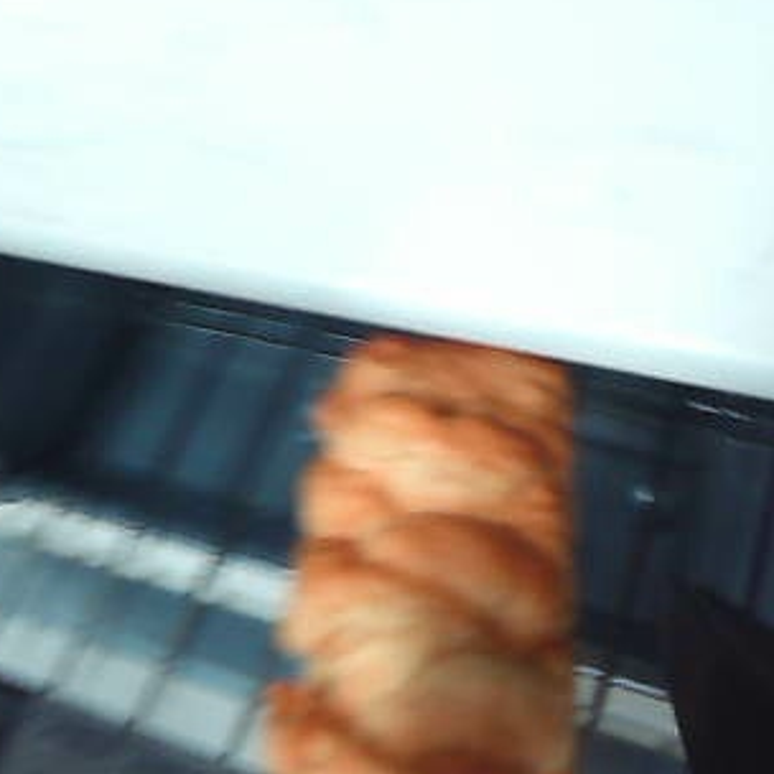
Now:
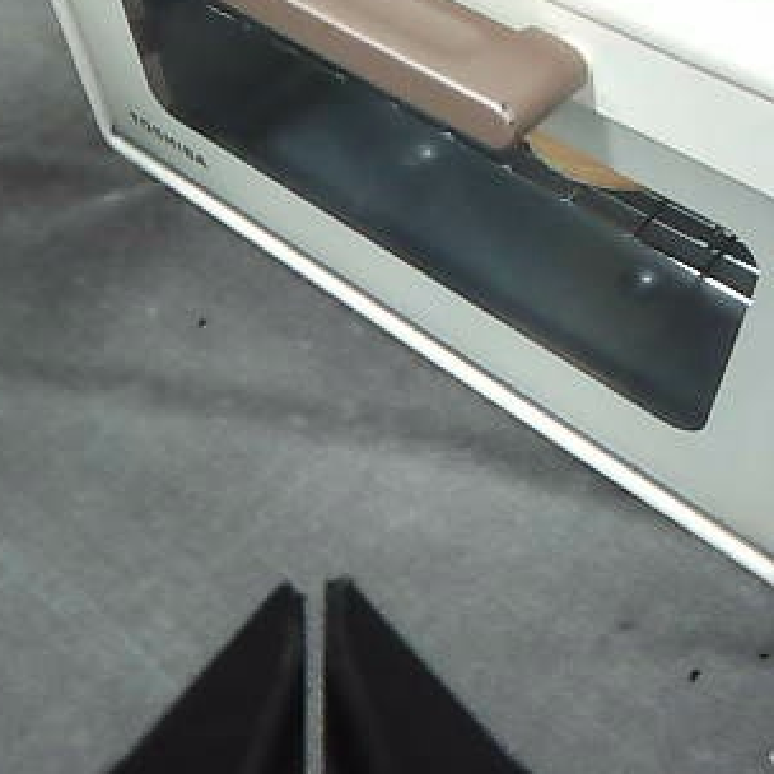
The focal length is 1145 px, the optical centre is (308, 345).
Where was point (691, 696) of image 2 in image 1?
out of view
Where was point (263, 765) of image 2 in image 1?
on the gripper
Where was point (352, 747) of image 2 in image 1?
on the gripper
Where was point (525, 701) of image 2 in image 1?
out of view
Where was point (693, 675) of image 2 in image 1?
out of view
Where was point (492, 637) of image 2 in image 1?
out of view
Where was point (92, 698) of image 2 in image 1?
out of view
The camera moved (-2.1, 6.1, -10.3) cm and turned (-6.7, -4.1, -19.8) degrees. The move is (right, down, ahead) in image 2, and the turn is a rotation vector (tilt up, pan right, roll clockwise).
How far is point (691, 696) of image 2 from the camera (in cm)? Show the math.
Same point in image 1: out of view, so can't triangulate
Estimated depth ≈ 35.3 cm
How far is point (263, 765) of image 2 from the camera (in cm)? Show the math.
Same point in image 1: it moves with the camera, so can't triangulate
Estimated depth ≈ 8.7 cm
